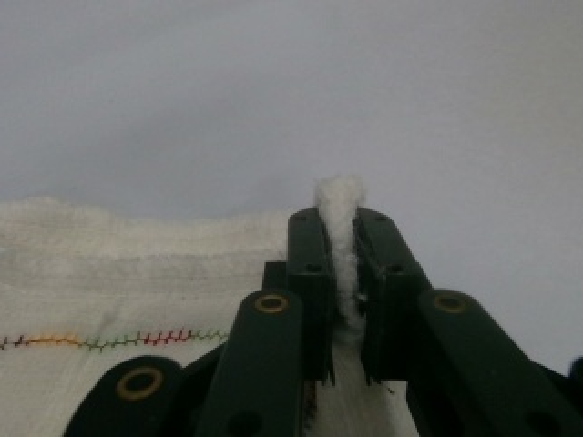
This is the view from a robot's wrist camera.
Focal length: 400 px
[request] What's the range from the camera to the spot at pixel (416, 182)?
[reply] Looks like 15.7 cm.
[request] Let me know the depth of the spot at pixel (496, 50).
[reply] 19.9 cm or so.
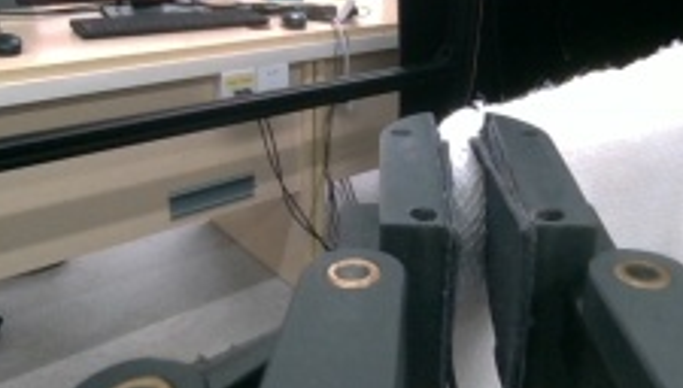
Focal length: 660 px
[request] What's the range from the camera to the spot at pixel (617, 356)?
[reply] Looks like 6.4 cm.
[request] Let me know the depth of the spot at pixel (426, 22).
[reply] 135.6 cm or so.
